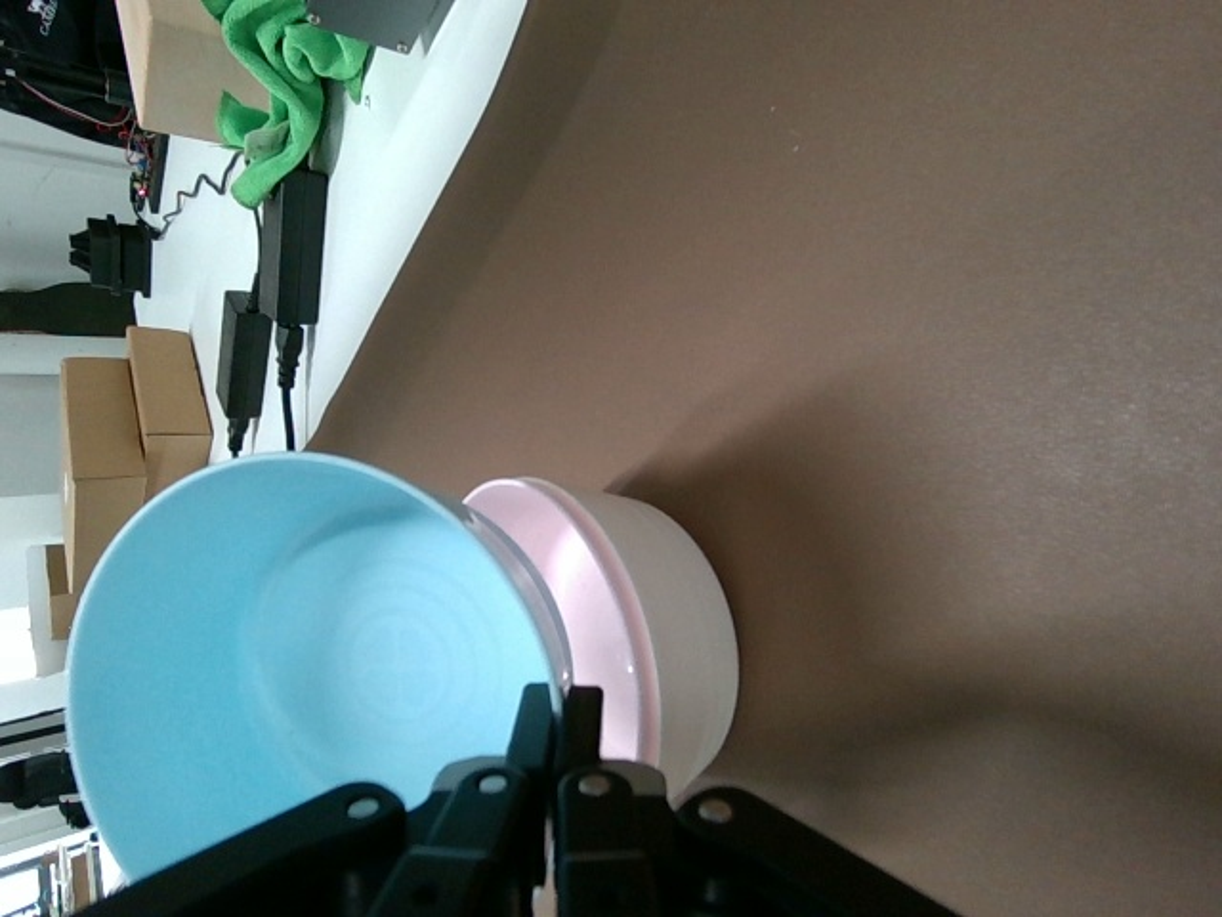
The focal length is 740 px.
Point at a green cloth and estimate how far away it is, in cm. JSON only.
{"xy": [291, 56], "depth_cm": 43.4}
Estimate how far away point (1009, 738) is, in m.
0.167
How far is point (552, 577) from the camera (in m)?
0.219
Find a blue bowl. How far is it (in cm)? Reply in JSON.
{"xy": [298, 629], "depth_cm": 19.5}
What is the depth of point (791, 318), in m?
0.209
